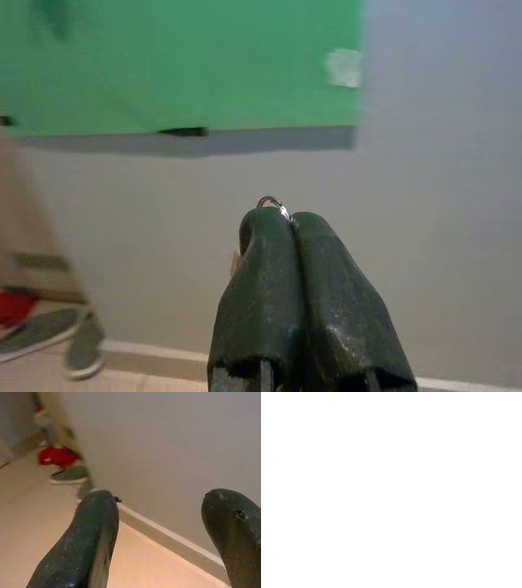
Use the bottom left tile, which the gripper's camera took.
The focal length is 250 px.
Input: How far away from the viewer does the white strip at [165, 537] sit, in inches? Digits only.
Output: 33.2
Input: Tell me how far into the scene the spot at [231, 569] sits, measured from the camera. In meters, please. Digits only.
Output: 0.076
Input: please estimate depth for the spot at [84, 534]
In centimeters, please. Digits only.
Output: 6.7
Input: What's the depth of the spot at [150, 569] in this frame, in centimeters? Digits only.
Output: 84.6
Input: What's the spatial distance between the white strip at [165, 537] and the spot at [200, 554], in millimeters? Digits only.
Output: 134
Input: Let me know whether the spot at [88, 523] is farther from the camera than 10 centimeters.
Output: no
